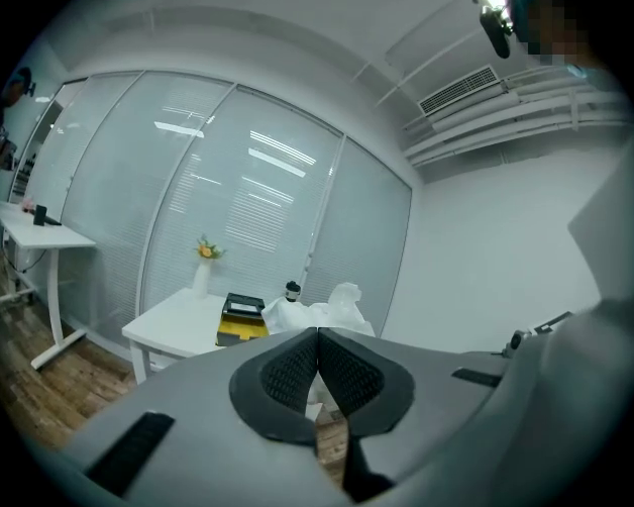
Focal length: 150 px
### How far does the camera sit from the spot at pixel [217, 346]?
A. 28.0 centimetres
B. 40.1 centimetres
B.

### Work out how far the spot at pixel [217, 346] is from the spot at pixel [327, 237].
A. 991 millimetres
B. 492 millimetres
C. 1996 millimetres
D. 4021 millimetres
A.

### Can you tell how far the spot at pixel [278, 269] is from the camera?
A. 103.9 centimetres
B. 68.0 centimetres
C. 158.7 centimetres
A.

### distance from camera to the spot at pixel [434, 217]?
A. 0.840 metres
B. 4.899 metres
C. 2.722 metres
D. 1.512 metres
D.

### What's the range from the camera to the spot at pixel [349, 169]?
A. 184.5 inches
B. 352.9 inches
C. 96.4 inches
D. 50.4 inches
D.

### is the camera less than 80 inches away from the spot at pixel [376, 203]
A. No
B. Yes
B.

